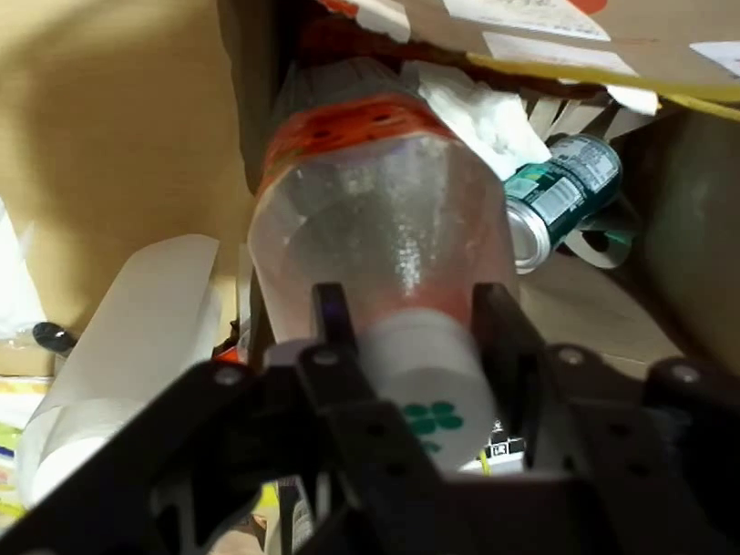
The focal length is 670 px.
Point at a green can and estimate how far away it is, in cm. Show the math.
Pixel: (562, 192)
Edge pixels: (526, 164), (578, 223)
Span in pixels = sqrt((578 - 526)**2 + (223 - 164)**2) = 79 px
Physical span ~ 5.2 cm
Depth = focal length * physical span / span in pixels = 670 * 5.2 / 79 = 44.1 cm
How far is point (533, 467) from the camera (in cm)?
13.0
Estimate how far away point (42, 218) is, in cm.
70.0
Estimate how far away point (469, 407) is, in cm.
14.9
